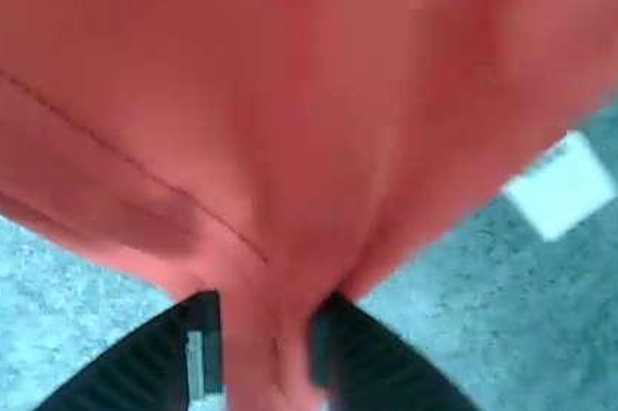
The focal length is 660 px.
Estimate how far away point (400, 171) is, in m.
0.133
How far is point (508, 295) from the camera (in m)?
0.172
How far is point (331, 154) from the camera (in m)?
0.131
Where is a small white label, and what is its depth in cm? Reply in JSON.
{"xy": [565, 185], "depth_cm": 15.8}
